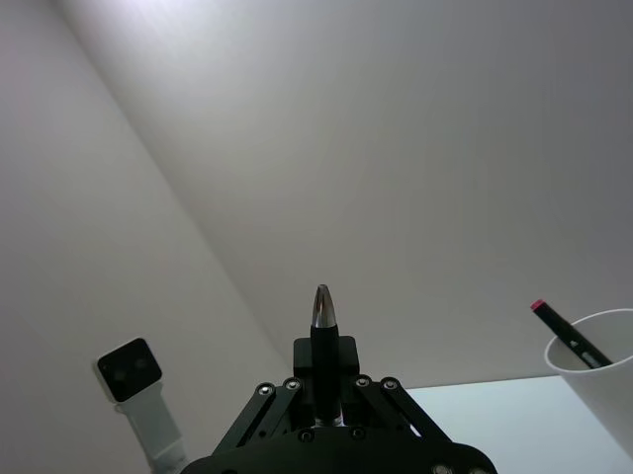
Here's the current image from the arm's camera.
### Quick one: depth of point (123,101)?
It's 931 millimetres away.

### Looking at this photo, what's the depth of point (64,130)?
I'd estimate 789 millimetres.

### For this image, determine the depth of point (26,175).
Looks like 703 millimetres.

### From this vantage point, how far off is point (89,272)?
Close to 719 millimetres.

### depth of point (20,230)
Close to 664 millimetres.

### What depth does the camera see point (433,369) at?
650 millimetres.

### Please tell me the depth of point (477,215) as seen from the camera.
It's 473 millimetres away.

